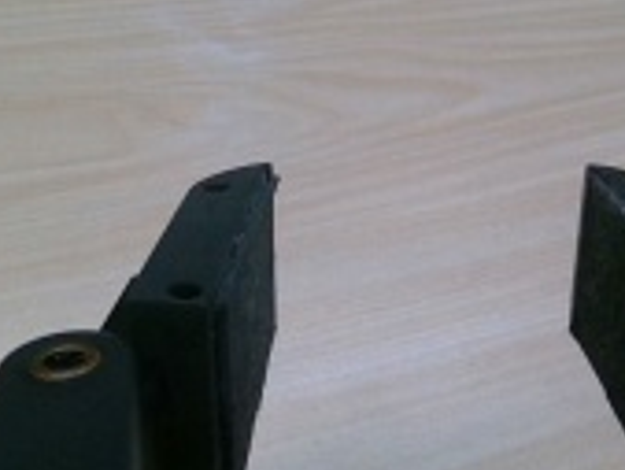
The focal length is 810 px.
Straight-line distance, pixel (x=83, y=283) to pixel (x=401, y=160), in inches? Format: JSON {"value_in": 4.2}
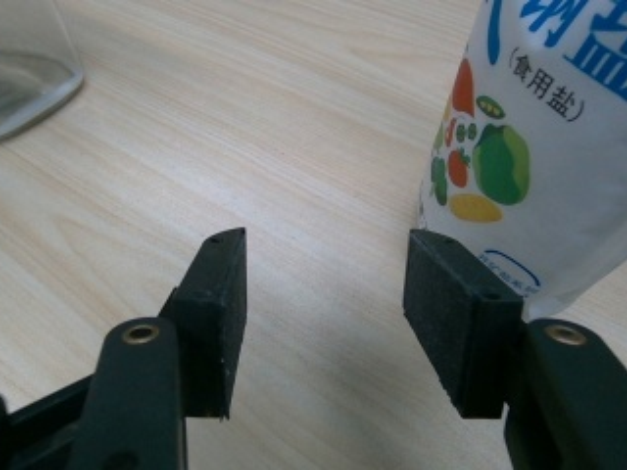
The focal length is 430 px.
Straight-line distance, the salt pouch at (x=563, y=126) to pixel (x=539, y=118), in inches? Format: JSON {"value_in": 0.2}
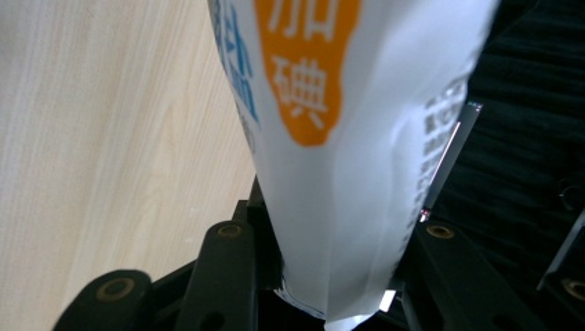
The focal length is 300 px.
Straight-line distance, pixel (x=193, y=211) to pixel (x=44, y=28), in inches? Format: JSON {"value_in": 9.1}
